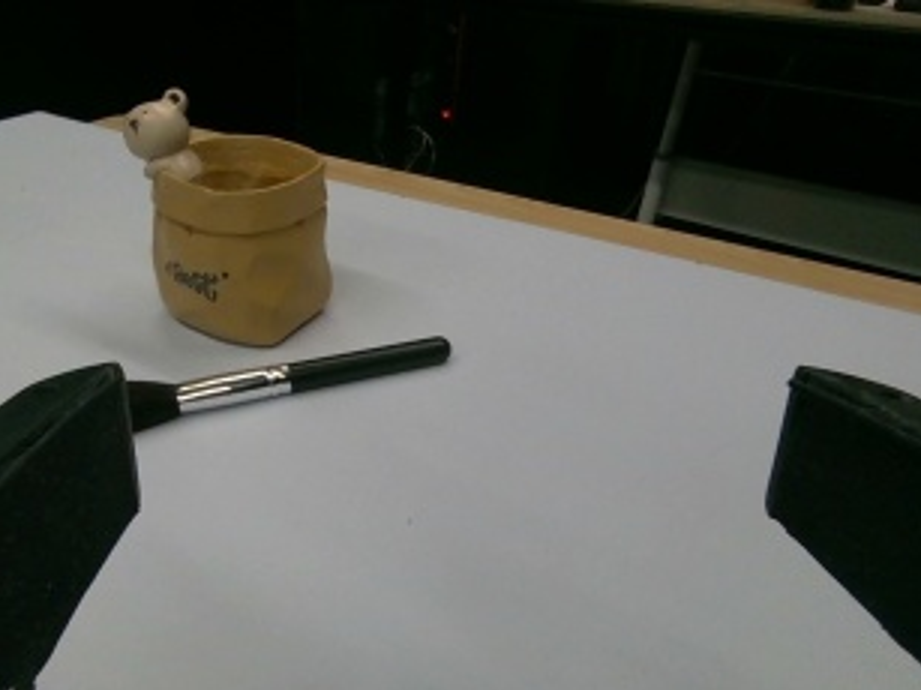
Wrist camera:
(1) I'm curious how wide the tan cup is.
Solution: The real-world width of the tan cup is close to 7.5 centimeters.
(2) distance camera the small cream bear
Solution: The camera is separated from the small cream bear by 26.5 centimeters.
(3) How far is the tan cup at x=241, y=217 from the small cream bear at x=157, y=127?
Solution: distance from the tan cup at x=241, y=217 to the small cream bear at x=157, y=127 is roughly 5.1 centimeters
